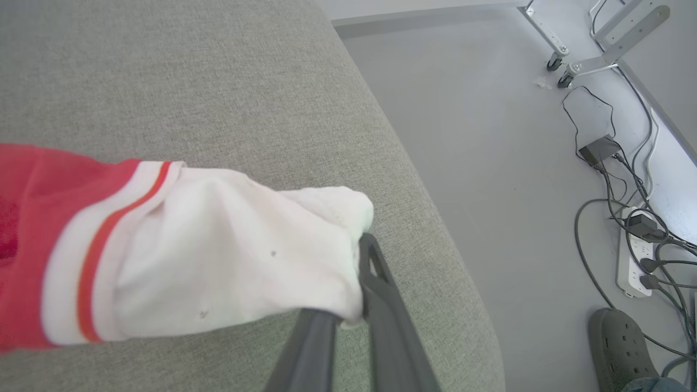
Q: camera to point column 138, row 81 distance pls
1) 331 millimeters
2) 80 millimeters
3) 206 millimeters
4) 128 millimeters
A: 3
Q: Distance of point column 232, row 68 from the lens?
1) 232 millimeters
2) 488 millimeters
A: 1
Q: Find the depth of point column 335, row 179.
1) 46 millimeters
2) 420 millimeters
3) 97 millimeters
4) 202 millimeters
A: 4
Q: Depth estimate for point column 111, row 360, please.
1) 212 millimeters
2) 85 millimeters
3) 135 millimeters
A: 3
Q: dist point column 111, row 360 to point column 205, row 357?
1) 47 millimeters
2) 13 millimeters
3) 25 millimeters
4) 87 millimeters
A: 1
Q: I want to know how far point column 138, row 81 is from point column 153, row 81. A rough figure will do.
A: 11 millimeters
Q: Distance from camera to point column 483, row 365 minus distance to point column 205, row 357: what is it?
1) 57 millimeters
2) 125 millimeters
3) 274 millimeters
4) 26 millimeters
A: 4
Q: Depth reading at point column 153, row 81?
1) 116 millimeters
2) 209 millimeters
A: 2
